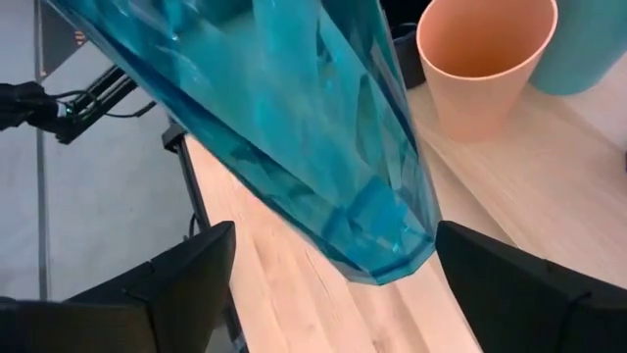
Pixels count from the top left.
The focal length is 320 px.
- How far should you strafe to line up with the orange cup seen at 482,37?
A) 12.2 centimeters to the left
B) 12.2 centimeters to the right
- B
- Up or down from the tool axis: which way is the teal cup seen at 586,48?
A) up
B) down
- A
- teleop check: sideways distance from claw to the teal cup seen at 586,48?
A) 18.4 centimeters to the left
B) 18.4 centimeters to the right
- B
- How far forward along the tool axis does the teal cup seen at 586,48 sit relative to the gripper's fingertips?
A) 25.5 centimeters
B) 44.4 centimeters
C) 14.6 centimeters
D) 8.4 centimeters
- C
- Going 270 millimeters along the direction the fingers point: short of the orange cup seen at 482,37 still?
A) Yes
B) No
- B
